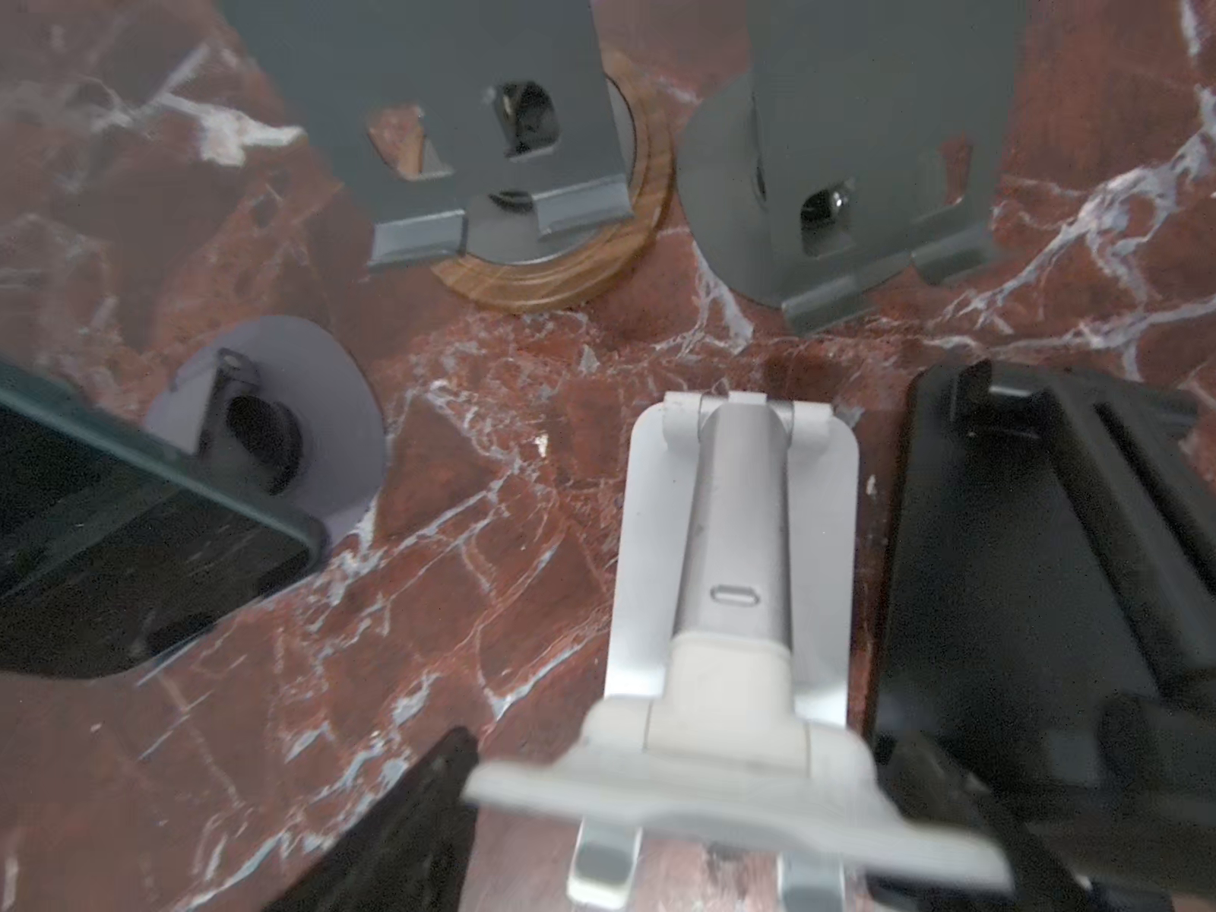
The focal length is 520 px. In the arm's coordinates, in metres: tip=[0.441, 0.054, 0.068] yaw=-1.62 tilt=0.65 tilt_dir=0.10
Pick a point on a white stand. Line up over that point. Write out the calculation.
White stand: at (739, 554)
Where the gripper would land: (696, 679)
Error right in the picture: about 0.013 m
Error up in the picture: about 0.034 m
Picture right, in the arm's axes = (cos(yaw), sin(yaw)) = (cos(-1.62), sin(-1.62)) = (-0.049, -0.999)
Picture up, in the arm's axes = (-sin(yaw), cos(yaw)) = (0.999, -0.049)
Move = error right * picture right + error up * picture up = 0.013 * (-0.049, -0.999) + 0.034 * (0.999, -0.049) = (0.033, -0.015) m
Goal = tip + move = (0.441, 0.054) + (0.033, -0.015) = (0.474, 0.039) m
Distance to move = sqrt(0.033^2 + (-0.015)^2) = 0.036 m
Lined up before the move (within 0.02 m)? 0.036 >= 0.02, so no
